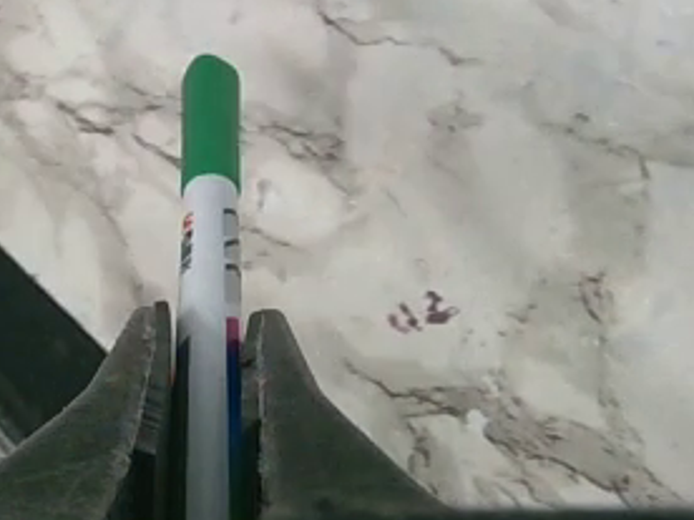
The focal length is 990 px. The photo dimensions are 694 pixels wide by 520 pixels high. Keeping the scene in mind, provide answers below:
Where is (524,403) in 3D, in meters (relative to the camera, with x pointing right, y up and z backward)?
(0.048, -0.039, -0.277)

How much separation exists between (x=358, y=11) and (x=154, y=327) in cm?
17.8

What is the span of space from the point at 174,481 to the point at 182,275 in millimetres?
52

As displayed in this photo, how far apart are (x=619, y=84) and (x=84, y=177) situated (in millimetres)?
196

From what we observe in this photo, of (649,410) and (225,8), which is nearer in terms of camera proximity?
(649,410)

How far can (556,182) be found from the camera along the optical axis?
26.6 centimetres

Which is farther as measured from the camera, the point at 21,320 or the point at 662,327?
the point at 21,320

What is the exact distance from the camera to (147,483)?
91 millimetres

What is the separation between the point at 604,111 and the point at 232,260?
0.439 feet

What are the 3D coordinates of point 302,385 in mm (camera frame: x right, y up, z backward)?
(-5, -14, -115)

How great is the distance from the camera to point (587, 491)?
271 millimetres

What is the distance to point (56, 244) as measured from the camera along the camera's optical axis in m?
0.368

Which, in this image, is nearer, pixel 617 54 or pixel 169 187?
pixel 617 54

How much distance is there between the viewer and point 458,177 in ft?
0.918

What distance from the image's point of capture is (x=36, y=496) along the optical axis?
0.081m

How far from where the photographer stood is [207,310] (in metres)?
0.145

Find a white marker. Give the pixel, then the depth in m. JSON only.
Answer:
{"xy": [209, 247], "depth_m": 0.159}

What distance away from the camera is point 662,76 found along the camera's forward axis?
24.9 centimetres
